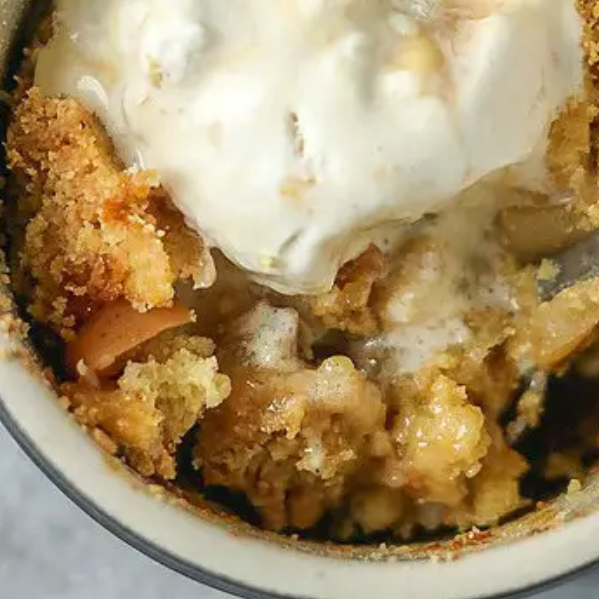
[request] what depth is the dessert in bowl seen at column 372, row 150 at
Give it in inches. A rough figure will do.
[reply] The dessert in bowl seen at column 372, row 150 sits about 11 in away.
[request] what depth is the vanilla ice cream scoop at
Give it in inches. A rough figure will do.
[reply] The vanilla ice cream scoop sits about 11 in away.
[request] what depth is the crumble topping seen at column 368, row 339 at
Give it in inches. A rough figure will do.
[reply] The crumble topping seen at column 368, row 339 sits about 12 in away.
[request] what depth is pixel column 533, row 398 at
Give it in inches. A rough figure will do.
[reply] Pixel column 533, row 398 sits about 12 in away.
[request] what depth is pixel column 546, row 42 at
Give it in inches. A rough figure will do.
[reply] Pixel column 546, row 42 sits about 12 in away.
[request] what depth is pixel column 389, row 138 at
Give it in inches. A rough figure will do.
[reply] Pixel column 389, row 138 sits about 11 in away.
[request] Can you estimate how far the dessert in bowl seen at column 372, row 150 is from the crumble topping seen at column 368, row 339 in inches? A rough figure will do.
[reply] Roughly 1 in.
[request] camera to pixel column 276, row 118 distance pls
Give it in inches. A rough figure will do.
[reply] I'd estimate 11 in.
